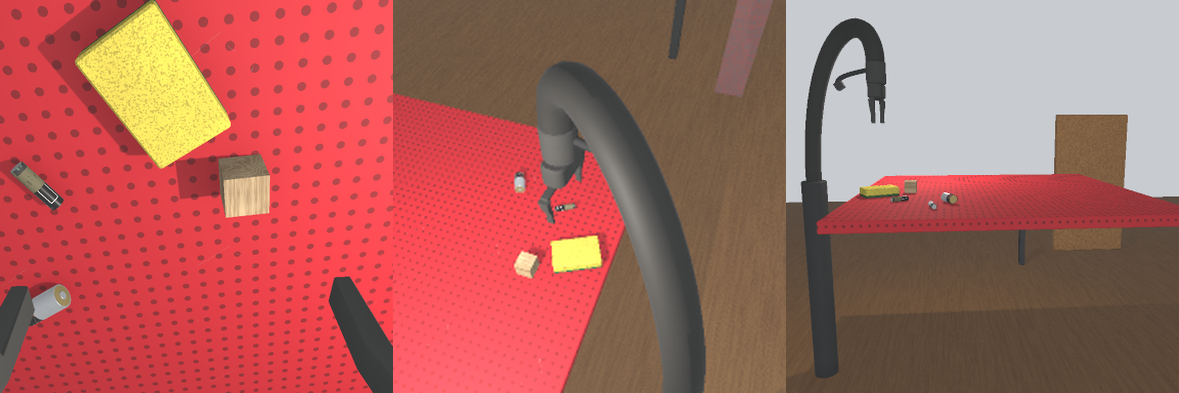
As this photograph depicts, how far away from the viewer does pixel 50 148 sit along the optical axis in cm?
35.3

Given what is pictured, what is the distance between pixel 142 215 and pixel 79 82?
138 millimetres

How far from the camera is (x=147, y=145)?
328 millimetres

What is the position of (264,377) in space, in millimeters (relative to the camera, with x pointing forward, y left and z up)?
(555, -91, -244)

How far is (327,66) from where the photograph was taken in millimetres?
332

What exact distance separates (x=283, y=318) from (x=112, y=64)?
1.154ft

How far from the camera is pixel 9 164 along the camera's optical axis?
358 mm

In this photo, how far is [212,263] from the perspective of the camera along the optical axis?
43.7 centimetres

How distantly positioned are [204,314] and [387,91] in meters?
0.302

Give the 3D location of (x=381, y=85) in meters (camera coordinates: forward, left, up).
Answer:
(0.344, -0.153, 0.092)

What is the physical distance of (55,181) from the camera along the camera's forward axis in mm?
371

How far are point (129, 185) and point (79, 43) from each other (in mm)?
129

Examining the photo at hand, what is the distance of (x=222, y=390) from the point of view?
1.852 ft

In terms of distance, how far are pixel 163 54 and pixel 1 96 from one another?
0.139 meters

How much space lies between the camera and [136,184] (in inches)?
14.90

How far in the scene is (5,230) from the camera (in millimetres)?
396

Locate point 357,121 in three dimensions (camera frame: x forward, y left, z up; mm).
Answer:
(360, -139, 65)
